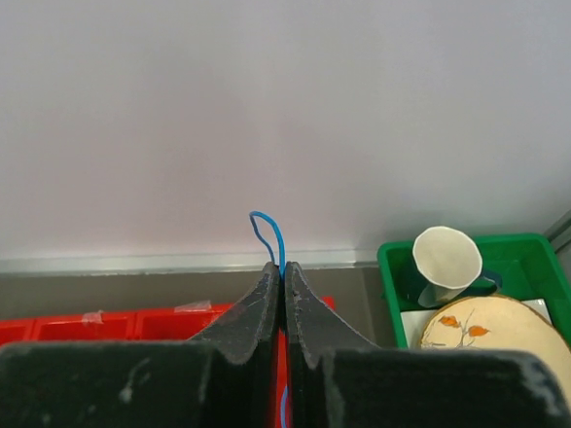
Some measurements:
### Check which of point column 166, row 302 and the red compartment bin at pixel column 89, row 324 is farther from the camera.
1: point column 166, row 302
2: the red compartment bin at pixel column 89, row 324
1

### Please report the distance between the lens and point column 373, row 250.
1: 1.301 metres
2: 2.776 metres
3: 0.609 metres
3

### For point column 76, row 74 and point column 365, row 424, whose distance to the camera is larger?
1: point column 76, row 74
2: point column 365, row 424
1

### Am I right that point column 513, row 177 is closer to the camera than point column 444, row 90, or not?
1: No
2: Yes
1

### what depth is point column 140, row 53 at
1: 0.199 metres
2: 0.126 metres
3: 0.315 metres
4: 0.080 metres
3

